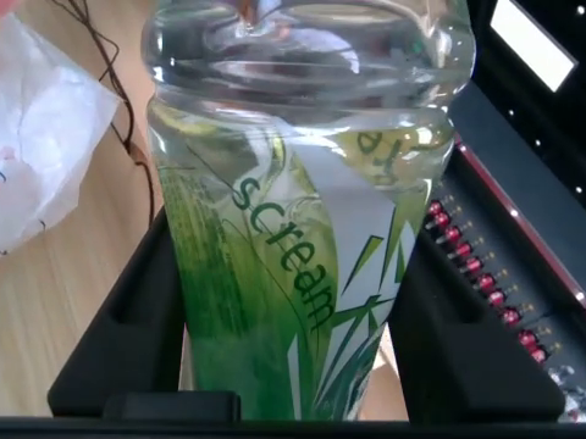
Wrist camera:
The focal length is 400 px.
The point at (29, 70) lies at roughly 8.4 inches from the camera.
The range from the camera to the point at (64, 144) is 8.0 inches.
Given the point at (56, 79) and the point at (541, 331), the farther one from the lens is the point at (541, 331).
Of the point at (584, 405) and the point at (98, 287), the more remote from the camera is the point at (584, 405).
Measured from the camera, the point at (61, 67) is 8.7 inches away.
